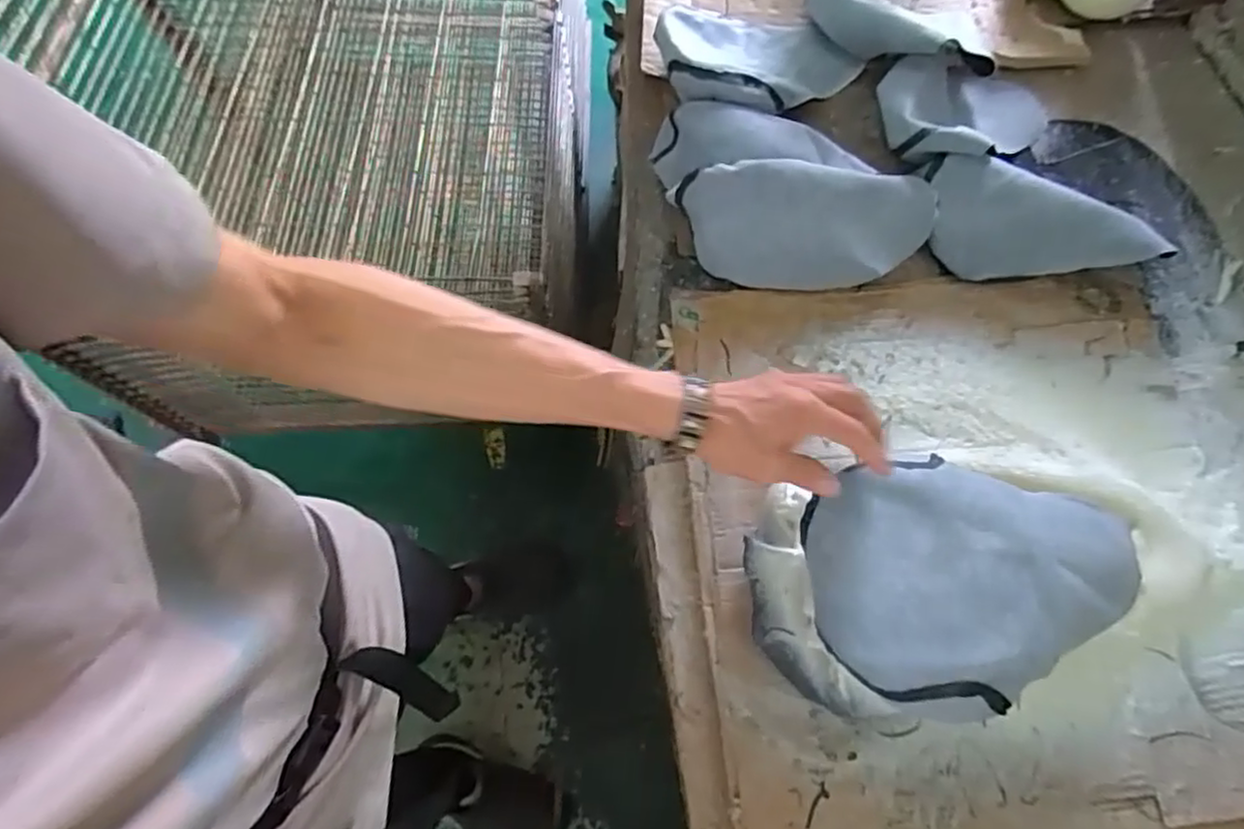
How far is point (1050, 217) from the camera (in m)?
0.75
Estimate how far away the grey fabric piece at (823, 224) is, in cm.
78.2
